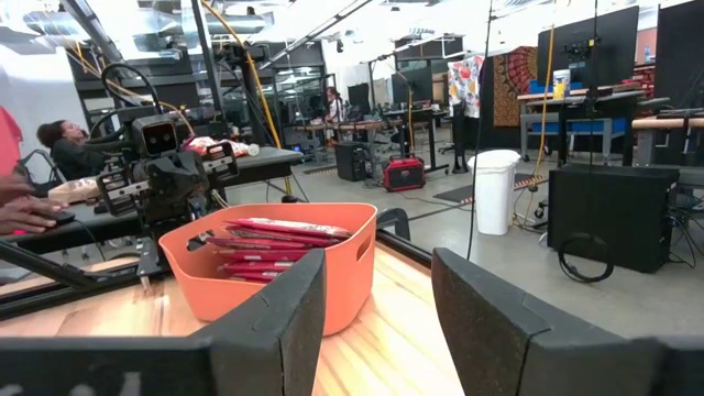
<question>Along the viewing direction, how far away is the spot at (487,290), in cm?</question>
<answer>7.6 cm</answer>
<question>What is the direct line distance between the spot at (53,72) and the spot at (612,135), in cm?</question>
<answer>646.5 cm</answer>
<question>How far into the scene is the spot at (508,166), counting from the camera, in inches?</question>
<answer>98.3 in</answer>
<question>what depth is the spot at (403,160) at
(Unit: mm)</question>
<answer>4088 mm</answer>
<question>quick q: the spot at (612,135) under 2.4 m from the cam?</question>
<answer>no</answer>
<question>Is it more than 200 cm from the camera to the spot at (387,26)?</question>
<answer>yes</answer>
